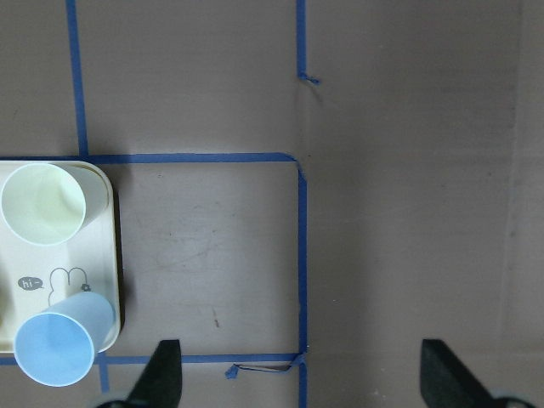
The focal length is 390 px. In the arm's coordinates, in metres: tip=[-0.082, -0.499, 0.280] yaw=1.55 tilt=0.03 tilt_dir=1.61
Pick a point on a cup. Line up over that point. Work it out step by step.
Cup: pixel (57, 344)
Spot straight below the gripper: (279, 227)
Error right in the picture ≈ -0.246 m
Error up in the picture ≈ -0.118 m
Picture right, in the arm's axes = (cos(yaw), sin(yaw)) = (cos(1.55), sin(1.55)) = (0.021, 1.000)
Picture up, in the arm's axes = (-sin(yaw), cos(yaw)) = (-1.000, 0.021)
Move = error right × picture right + error up × picture up = -0.246 × (0.021, 1.000) + (-0.118) × (-1.000, 0.021) = (0.113, -0.248) m
New position = tip + move = (-0.082, -0.499) + (0.113, -0.248) = (0.031, -0.747) m
Distance to move = √(0.113² + (-0.248)²) = 0.273 m
Lined up already (within 0.02 m)? 0.273 ≥ 0.02, so no
